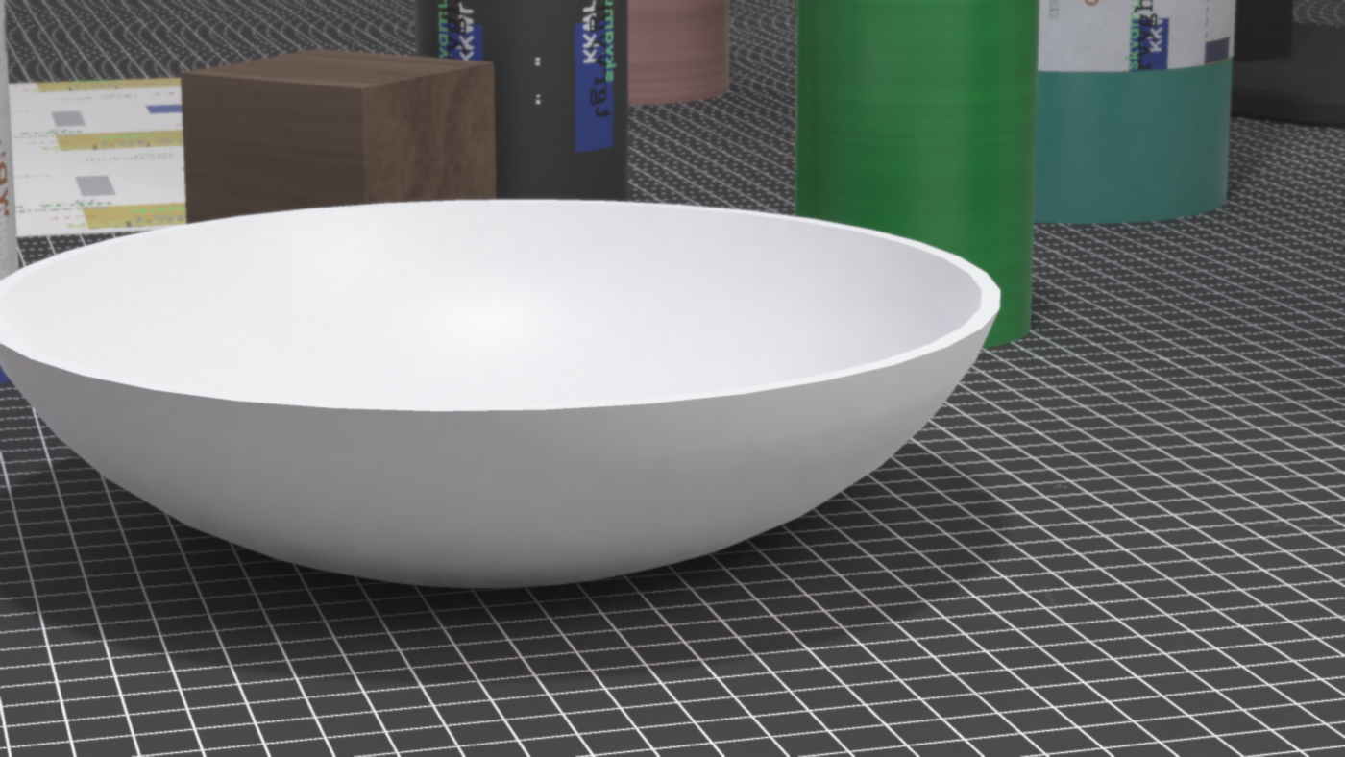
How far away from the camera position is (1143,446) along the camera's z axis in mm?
541

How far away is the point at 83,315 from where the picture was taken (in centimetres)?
50.7

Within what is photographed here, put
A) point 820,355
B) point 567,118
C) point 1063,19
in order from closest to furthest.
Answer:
point 820,355 < point 567,118 < point 1063,19

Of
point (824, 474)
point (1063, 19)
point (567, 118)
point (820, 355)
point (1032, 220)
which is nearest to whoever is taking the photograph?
point (824, 474)

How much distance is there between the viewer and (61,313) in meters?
0.501

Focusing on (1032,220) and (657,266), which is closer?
(657,266)

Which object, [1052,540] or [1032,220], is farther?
[1032,220]

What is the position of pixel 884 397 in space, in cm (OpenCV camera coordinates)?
(3.2, 0.3, 43.2)

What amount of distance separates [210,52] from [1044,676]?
754 millimetres

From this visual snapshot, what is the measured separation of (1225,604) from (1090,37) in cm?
32.7

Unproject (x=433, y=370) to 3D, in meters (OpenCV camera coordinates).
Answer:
(-0.045, -0.002, 0.545)

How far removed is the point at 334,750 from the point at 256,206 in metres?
0.291

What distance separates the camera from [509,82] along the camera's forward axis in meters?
0.699

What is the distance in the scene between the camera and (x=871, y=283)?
1.722ft

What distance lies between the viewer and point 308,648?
0.428 metres

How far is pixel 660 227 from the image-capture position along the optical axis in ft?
1.825

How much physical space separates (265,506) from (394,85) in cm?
24.0

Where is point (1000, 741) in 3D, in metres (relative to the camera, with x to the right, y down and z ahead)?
(0.044, 0.049, 0.391)

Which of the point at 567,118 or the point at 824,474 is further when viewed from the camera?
the point at 567,118

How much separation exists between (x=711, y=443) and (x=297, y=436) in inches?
2.31

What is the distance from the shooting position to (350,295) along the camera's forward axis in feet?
1.806

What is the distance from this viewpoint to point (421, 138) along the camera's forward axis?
2.164ft

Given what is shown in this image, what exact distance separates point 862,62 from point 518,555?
0.686 ft
